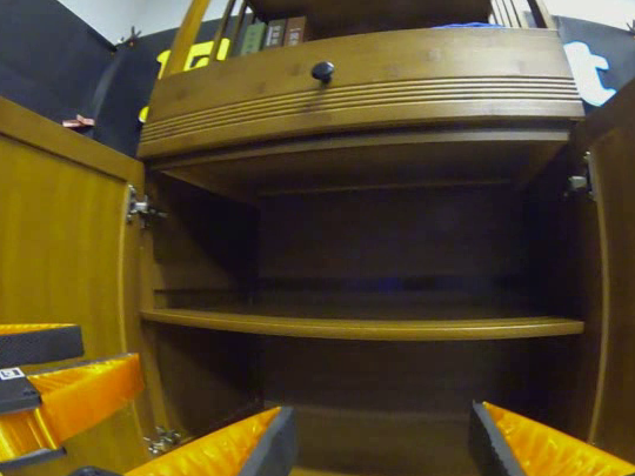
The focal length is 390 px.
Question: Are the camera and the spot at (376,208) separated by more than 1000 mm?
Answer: no

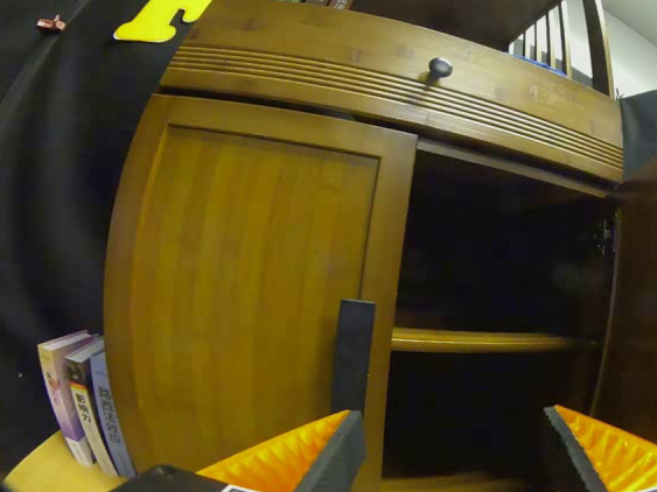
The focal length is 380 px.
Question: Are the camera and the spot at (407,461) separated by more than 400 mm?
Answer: yes

